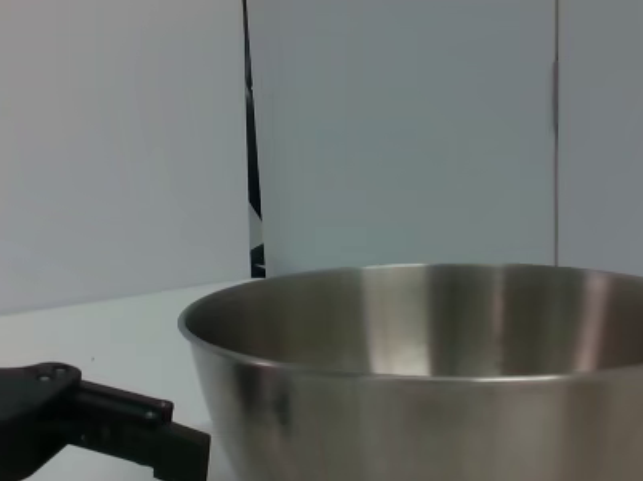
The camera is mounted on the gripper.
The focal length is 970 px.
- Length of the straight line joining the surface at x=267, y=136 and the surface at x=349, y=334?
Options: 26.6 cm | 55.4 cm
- 55.4 cm
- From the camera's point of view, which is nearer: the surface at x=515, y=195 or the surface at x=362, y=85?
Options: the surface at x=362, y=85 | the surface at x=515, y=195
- the surface at x=515, y=195
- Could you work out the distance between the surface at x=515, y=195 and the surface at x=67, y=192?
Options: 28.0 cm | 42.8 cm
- 42.8 cm
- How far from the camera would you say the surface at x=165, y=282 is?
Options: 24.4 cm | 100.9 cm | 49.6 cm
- 100.9 cm
